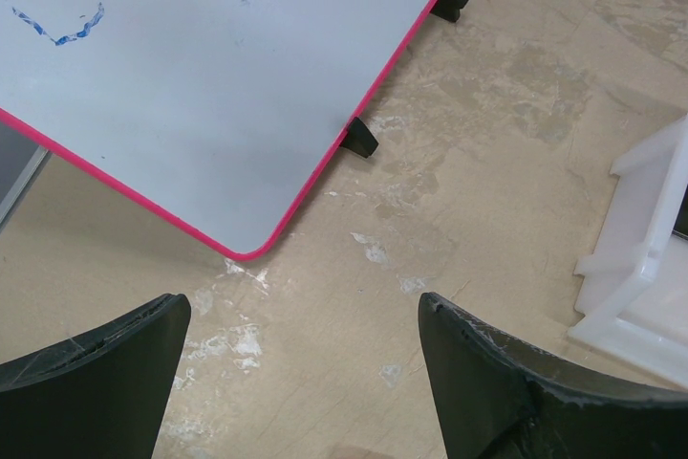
fingertips → the pink-edged whiteboard seen at (150, 96) (inches): 7
the white bin seen at (647, 258) lateral offset from the fingertips (inches): right by 8
remaining stroke from the gripper tips to the white bin seen at (647, 258) (inches): 3
